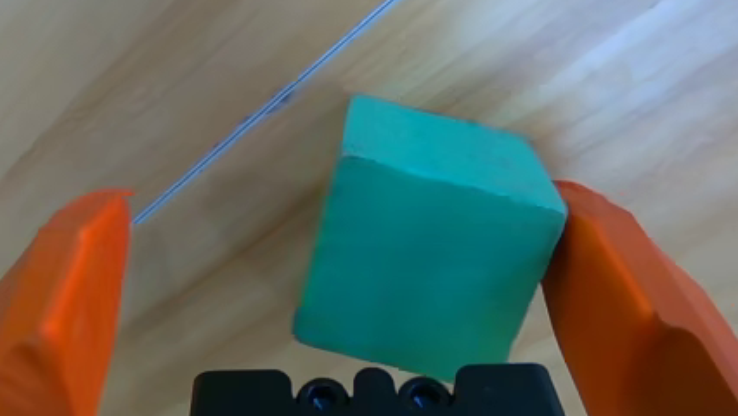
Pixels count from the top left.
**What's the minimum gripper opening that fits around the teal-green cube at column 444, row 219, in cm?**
3.8 centimeters

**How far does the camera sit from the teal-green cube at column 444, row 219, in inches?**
4.5 inches

